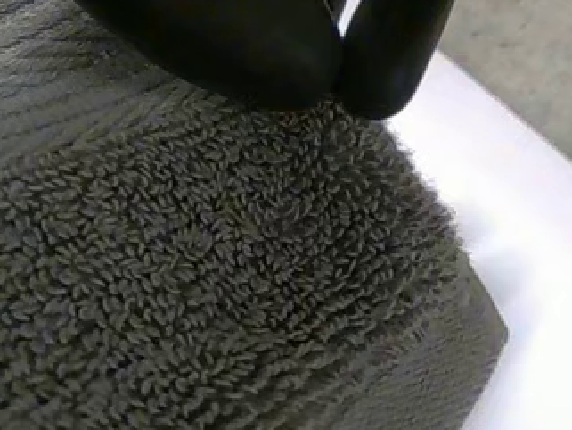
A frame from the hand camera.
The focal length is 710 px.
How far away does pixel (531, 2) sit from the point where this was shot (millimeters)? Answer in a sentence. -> By my estimate, pixel (531, 2) is 457 mm from the camera.
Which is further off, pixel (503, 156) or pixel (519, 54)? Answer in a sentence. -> Checking pixel (503, 156) against pixel (519, 54), the farther from the camera turns out to be pixel (519, 54).
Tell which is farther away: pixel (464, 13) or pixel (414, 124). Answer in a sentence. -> Between pixel (464, 13) and pixel (414, 124), the object deeper in the scene is pixel (464, 13).
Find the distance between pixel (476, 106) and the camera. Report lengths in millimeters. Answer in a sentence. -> Pixel (476, 106) sits 440 mm from the camera.
